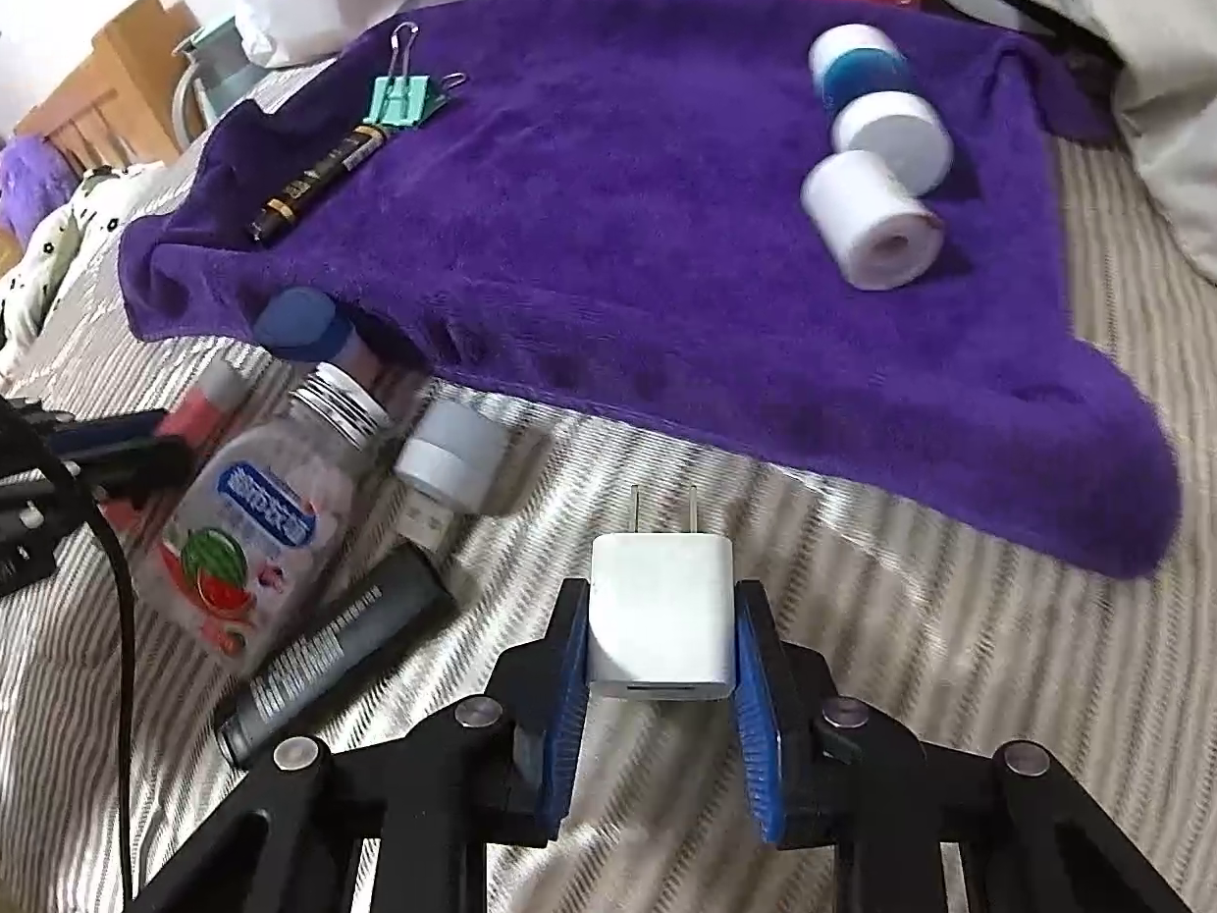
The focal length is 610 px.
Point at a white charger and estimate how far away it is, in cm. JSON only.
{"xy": [662, 623], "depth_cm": 10.4}
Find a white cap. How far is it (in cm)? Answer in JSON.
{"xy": [843, 38], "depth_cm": 18.1}
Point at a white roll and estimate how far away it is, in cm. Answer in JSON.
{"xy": [881, 238], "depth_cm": 14.5}
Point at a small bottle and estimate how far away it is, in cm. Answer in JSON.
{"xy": [254, 530], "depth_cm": 11.9}
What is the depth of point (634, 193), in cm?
19.3
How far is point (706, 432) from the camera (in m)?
0.142
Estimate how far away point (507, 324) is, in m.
0.133
